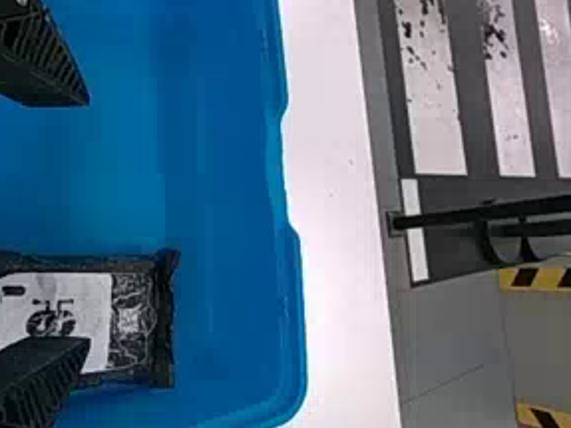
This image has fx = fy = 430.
What distance is point (536, 112) from the camera at?
103.7 inches
What distance is point (186, 235) from the camera at?
12.3 inches
What distance is point (526, 311) from the camera at?
79.7 inches
